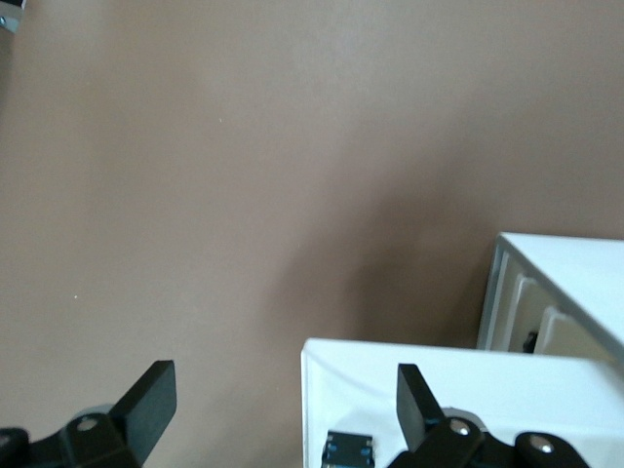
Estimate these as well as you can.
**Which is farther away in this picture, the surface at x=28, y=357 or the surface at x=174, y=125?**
The surface at x=28, y=357

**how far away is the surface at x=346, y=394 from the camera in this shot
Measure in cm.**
~23.6 cm

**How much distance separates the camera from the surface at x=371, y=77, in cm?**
~38.4 cm

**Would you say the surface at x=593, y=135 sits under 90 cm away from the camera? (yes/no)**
Yes

